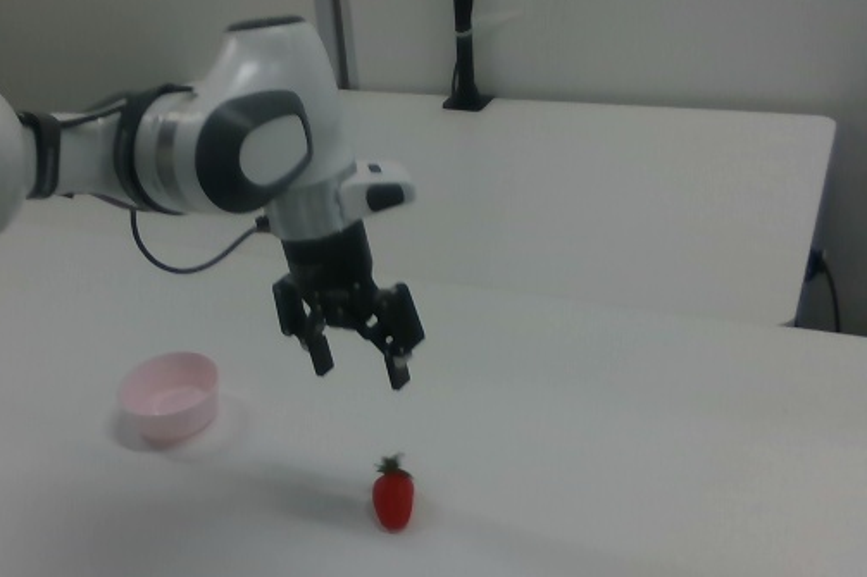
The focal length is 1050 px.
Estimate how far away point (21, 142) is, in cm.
64.7
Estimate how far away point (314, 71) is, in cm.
82.8
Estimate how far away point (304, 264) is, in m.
0.901
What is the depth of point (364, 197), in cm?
87.5
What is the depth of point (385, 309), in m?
0.903
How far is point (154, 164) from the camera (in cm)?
79.6
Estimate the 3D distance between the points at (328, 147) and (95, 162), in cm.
18.7
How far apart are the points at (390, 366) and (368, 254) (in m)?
0.104
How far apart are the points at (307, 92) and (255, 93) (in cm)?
5.5
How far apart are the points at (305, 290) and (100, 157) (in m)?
0.210
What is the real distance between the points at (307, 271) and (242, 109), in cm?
17.9
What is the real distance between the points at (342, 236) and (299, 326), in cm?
14.1
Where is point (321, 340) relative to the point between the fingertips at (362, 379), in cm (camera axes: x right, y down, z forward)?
-3.9, -3.7, 1.5
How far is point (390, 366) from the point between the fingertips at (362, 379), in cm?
5.8
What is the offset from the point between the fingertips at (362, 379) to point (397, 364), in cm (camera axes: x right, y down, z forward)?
2.9, -1.7, -5.2
